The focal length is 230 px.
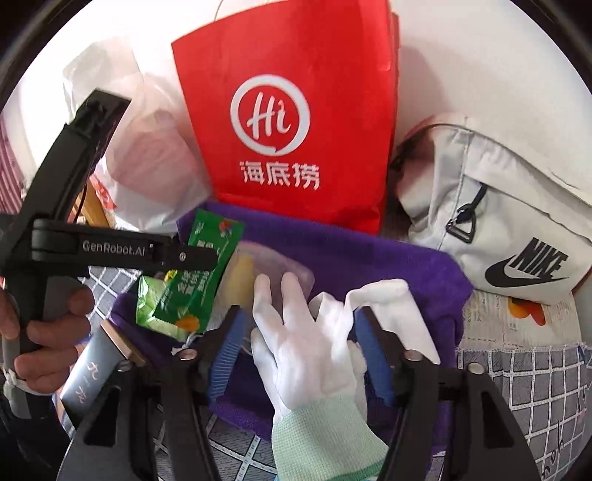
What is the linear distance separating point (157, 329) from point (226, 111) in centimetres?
23.4

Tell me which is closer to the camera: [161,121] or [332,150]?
[332,150]

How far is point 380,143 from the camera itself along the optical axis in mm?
175

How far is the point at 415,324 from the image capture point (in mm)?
146

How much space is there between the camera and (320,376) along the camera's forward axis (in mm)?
128

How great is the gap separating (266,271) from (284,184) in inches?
3.82

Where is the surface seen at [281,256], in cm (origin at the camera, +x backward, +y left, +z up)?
(-23.2, 1.9, -0.5)

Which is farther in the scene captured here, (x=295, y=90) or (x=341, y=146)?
(x=341, y=146)

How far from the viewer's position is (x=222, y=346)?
0.083 meters

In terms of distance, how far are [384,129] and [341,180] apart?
0.068 meters

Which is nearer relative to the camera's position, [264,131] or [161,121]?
[264,131]

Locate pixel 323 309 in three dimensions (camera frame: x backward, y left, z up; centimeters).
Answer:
(-17.9, -1.8, -4.6)

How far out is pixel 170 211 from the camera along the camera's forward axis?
11.37 inches

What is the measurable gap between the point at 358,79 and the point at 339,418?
0.769 ft

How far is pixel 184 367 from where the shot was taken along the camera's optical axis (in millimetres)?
67

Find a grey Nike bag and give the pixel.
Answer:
(511,229)

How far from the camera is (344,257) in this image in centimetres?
24.9

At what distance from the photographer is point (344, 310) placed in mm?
157
